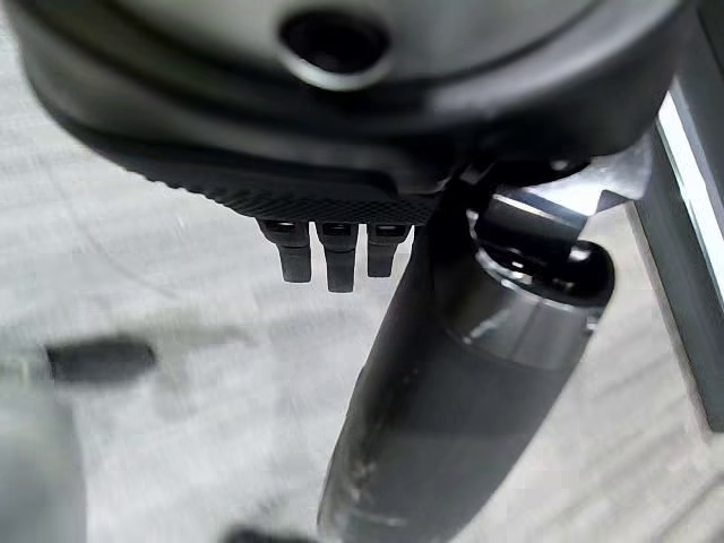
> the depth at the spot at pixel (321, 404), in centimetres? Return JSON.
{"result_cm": 59.2}
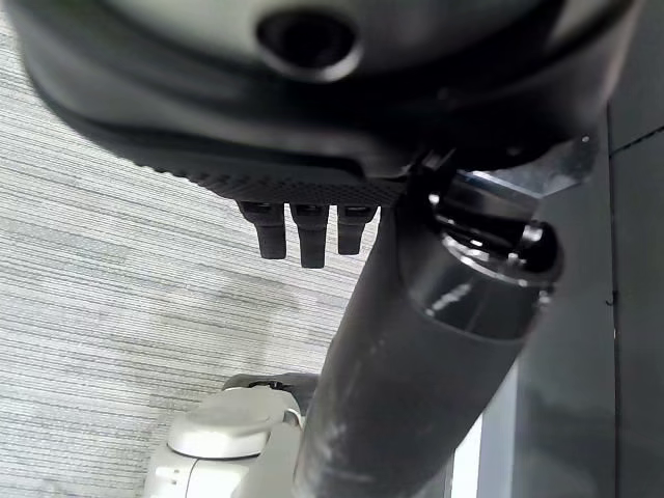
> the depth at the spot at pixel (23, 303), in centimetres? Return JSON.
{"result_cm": 50.8}
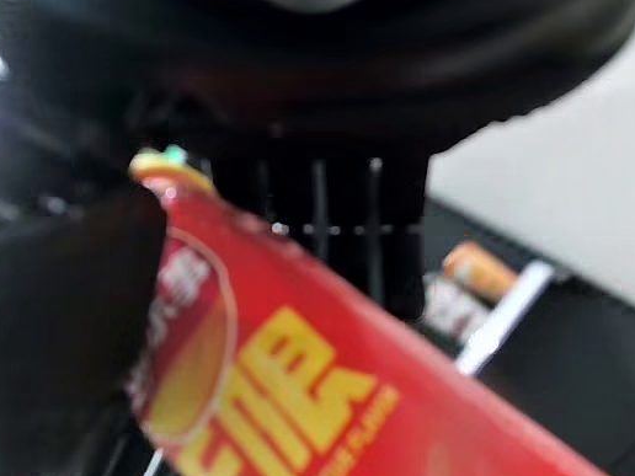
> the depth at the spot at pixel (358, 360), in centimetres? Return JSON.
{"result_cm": 7.0}
